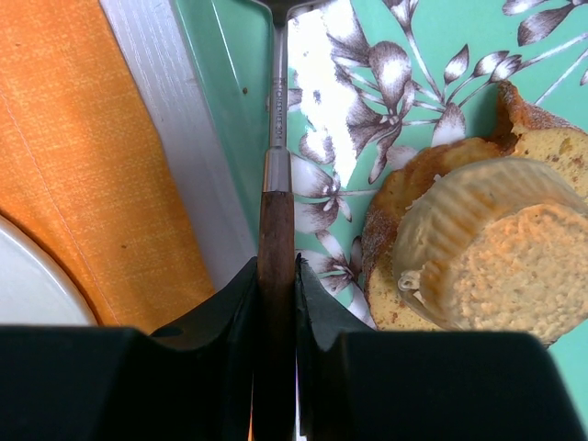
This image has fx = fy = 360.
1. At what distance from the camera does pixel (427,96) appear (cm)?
14.7cm.
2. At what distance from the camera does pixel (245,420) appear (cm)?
9.4cm.
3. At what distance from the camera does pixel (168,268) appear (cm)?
15.4cm.
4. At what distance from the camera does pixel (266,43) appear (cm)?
13.5cm.
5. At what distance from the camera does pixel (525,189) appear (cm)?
10.2cm.
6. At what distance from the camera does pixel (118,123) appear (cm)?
13.3cm.
